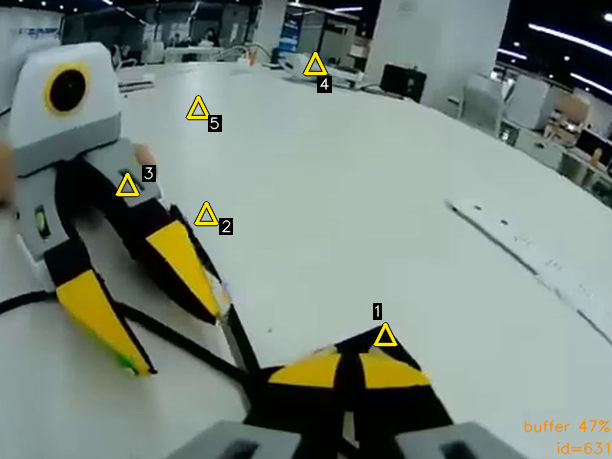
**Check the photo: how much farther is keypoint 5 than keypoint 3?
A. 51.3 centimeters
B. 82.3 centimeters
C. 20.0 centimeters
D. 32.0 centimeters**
D. 32.0 centimeters

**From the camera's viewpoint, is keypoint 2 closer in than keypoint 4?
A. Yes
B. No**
A. Yes

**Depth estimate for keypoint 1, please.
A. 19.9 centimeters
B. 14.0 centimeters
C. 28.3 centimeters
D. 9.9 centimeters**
B. 14.0 centimeters

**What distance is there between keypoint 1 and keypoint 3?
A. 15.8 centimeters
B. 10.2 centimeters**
A. 15.8 centimeters

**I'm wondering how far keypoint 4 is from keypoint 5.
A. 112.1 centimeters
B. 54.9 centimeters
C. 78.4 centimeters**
B. 54.9 centimeters

